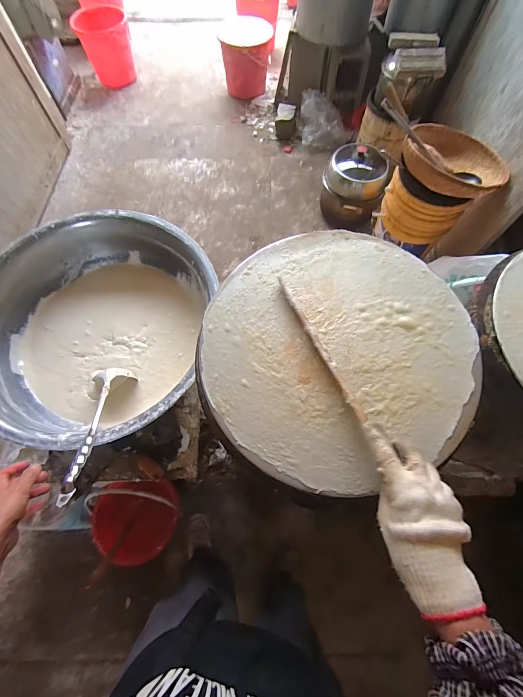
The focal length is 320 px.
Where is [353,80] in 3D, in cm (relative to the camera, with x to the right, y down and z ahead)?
(46.5, -135.2, 161.2)

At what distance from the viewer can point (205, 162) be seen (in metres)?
1.752

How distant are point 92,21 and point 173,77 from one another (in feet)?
1.481

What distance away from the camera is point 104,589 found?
1017 mm

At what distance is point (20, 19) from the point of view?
4.936 feet

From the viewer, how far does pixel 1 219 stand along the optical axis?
1360mm

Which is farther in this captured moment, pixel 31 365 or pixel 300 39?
pixel 300 39

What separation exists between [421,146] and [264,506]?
1.340 meters

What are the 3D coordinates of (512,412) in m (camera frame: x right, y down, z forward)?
(0.380, 0.097, 0.480)

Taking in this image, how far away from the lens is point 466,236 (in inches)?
48.46

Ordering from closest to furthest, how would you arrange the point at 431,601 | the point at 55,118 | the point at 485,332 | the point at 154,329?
1. the point at 431,601
2. the point at 485,332
3. the point at 154,329
4. the point at 55,118

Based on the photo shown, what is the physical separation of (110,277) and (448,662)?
2.978 ft

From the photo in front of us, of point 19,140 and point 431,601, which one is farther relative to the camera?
point 19,140

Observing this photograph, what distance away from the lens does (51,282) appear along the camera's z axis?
31.76 inches

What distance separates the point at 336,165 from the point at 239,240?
54.5 centimetres

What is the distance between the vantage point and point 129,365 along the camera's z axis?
74.4 cm

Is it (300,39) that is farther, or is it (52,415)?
(300,39)

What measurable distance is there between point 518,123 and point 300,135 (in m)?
1.065

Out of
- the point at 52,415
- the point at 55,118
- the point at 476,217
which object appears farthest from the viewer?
the point at 55,118

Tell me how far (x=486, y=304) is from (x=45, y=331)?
930 mm

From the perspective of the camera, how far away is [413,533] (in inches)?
11.84

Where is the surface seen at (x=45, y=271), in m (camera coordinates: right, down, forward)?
(-0.531, -0.188, 0.791)

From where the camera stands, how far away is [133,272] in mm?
834
